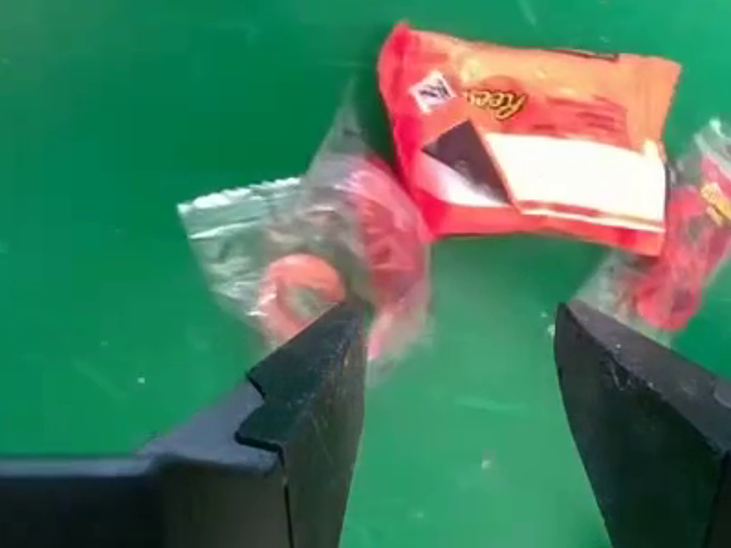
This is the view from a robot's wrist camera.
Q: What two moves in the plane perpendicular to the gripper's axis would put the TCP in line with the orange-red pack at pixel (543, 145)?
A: 19 mm right, 25 mm up.
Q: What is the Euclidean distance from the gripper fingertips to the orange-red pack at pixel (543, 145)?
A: Approx. 57 mm.
